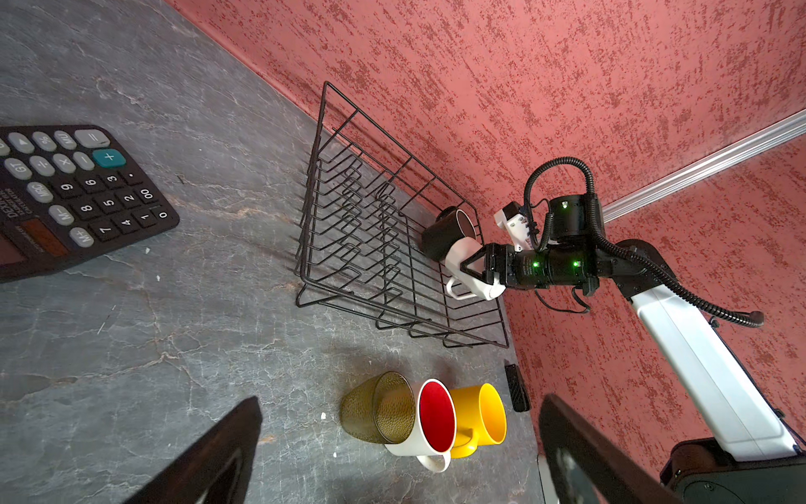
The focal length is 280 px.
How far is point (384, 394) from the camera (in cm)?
35.6
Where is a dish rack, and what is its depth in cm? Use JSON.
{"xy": [376, 196], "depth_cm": 62.5}
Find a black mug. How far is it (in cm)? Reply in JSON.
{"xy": [451, 226], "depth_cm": 61.2}
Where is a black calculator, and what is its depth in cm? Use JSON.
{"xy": [82, 203], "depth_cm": 24.9}
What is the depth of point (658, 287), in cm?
35.1
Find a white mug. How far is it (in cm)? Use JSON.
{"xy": [466, 247], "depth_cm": 56.1}
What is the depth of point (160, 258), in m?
0.294
